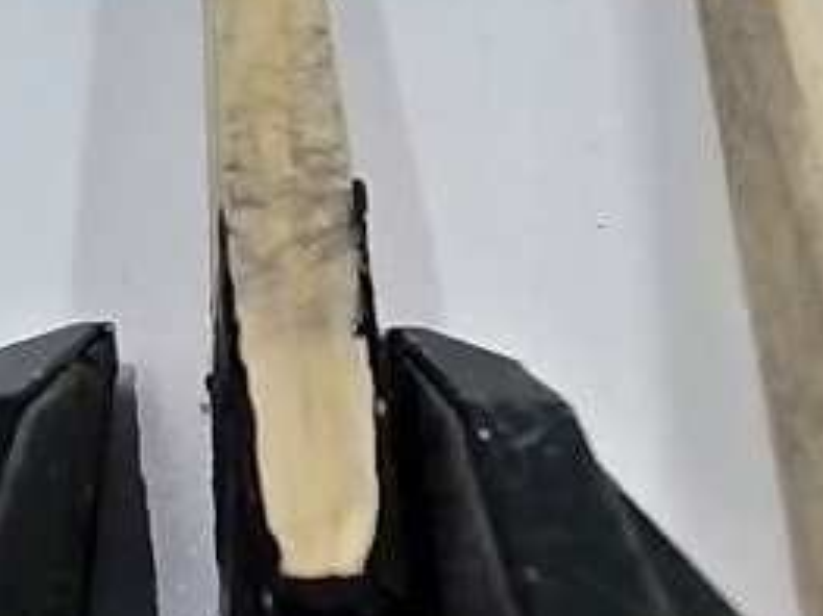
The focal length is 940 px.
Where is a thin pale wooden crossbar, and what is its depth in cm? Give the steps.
Location: (280, 104)
Endpoints: (214, 215), (364, 204)
Size in the image = sqrt((364 - 214)**2 + (215 - 204)**2) = 150 px
Real size ~ 1.4 cm
Distance from the camera = focal length * real size / size in the image = 940 * 1.4 / 150 = 8.8 cm
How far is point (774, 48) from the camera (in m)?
0.115
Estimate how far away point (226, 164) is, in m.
0.090
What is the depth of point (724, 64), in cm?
13.1
